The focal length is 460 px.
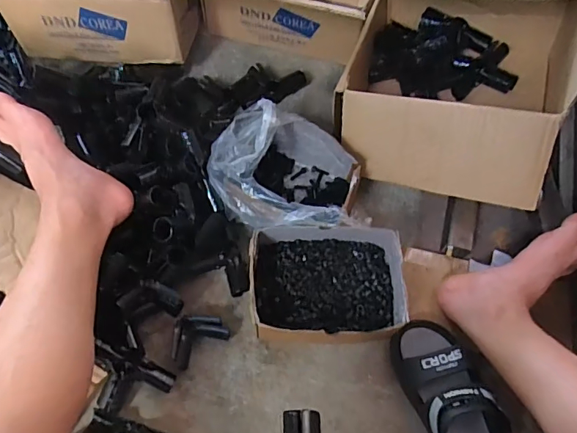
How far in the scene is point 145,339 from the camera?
672 millimetres

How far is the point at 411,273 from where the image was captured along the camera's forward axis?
2.447 ft

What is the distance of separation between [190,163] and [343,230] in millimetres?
251

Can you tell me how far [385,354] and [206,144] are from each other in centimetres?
41.2

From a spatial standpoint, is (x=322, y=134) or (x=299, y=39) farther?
(x=299, y=39)

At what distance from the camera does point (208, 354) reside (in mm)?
673

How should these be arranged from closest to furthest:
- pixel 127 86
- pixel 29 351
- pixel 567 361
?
pixel 29 351
pixel 567 361
pixel 127 86

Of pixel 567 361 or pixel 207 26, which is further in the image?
pixel 207 26

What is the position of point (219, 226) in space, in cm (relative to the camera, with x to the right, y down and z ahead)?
(-10.6, 1.5, 70.8)

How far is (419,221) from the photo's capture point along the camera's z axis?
2.563ft

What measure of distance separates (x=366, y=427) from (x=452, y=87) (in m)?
0.603

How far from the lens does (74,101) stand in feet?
2.365

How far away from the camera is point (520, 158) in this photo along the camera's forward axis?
674mm

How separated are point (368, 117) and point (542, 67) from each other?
37.6 cm

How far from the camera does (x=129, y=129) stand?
0.690m

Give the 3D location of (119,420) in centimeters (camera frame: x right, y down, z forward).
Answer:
(-22.9, 27.5, 62.3)

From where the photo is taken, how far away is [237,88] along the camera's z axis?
0.854 meters

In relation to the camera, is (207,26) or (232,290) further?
(207,26)

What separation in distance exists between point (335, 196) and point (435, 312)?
0.782 feet

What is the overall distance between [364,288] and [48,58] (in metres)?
0.750

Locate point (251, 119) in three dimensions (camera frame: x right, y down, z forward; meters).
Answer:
(-0.059, -0.153, 0.733)

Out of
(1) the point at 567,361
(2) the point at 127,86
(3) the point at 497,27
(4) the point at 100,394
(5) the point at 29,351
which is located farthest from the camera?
(3) the point at 497,27

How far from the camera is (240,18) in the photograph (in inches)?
36.25
